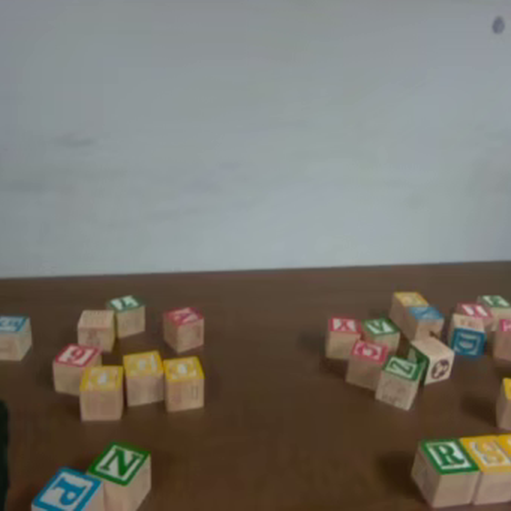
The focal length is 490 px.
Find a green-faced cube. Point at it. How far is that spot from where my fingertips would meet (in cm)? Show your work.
Where the fingertips would meet: at (243, 414), depth ≈ 9.5 cm
Green-faced cube: at (122, 465), depth ≈ 30.9 cm
Forward = object depth − fingertip depth = 30.9 − 9.5 = 21.4 cm
Right of the fingertips ≈ -7.9 cm
Down from the fingertips ≈ 10.8 cm
Distance = √(forward² + right² + down²) = √(21.4² + (-7.9)² + 10.8²) = 25.2 cm
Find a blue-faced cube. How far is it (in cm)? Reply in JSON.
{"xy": [78, 483], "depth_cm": 29.3}
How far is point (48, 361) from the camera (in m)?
0.454
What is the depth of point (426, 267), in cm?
72.0
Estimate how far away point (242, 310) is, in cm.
56.5
